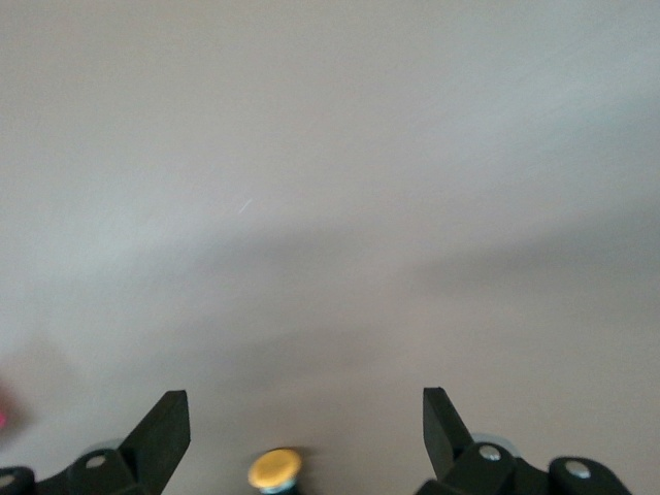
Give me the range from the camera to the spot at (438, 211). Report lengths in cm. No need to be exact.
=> Roughly 29 centimeters
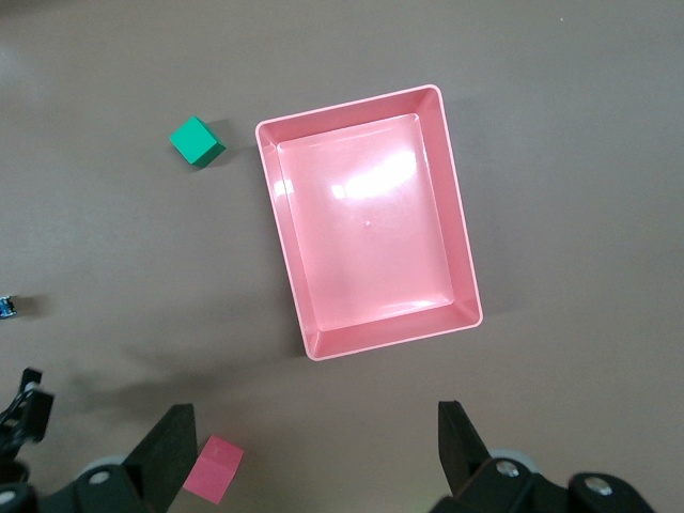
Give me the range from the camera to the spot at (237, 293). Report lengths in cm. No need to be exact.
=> Roughly 64 centimeters
